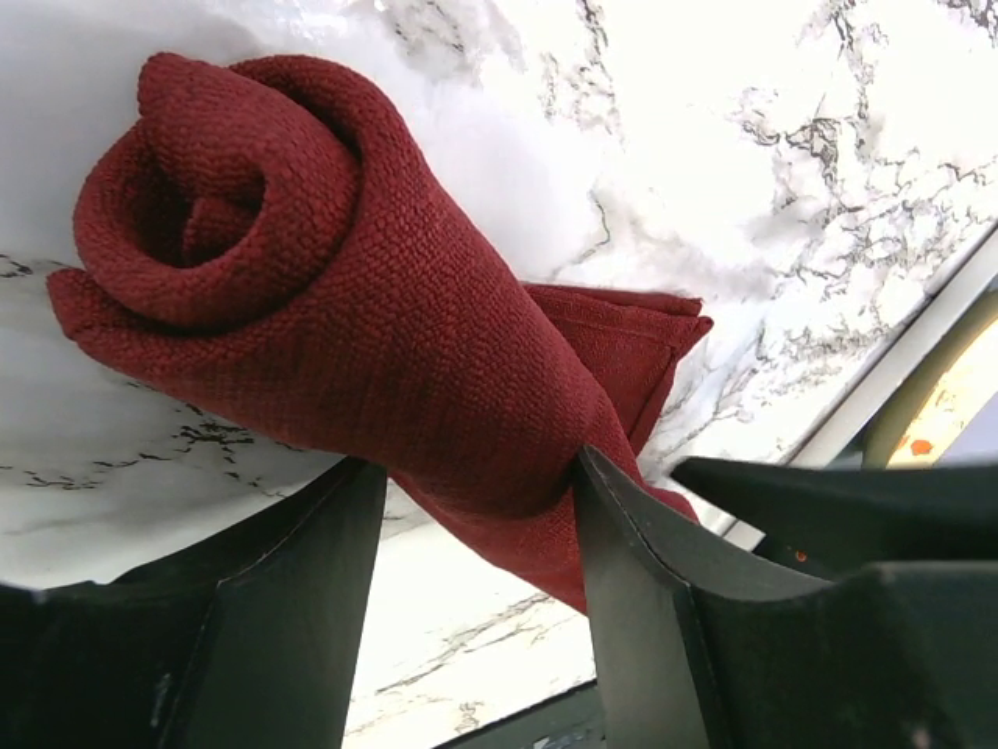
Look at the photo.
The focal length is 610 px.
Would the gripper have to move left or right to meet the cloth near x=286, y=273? left
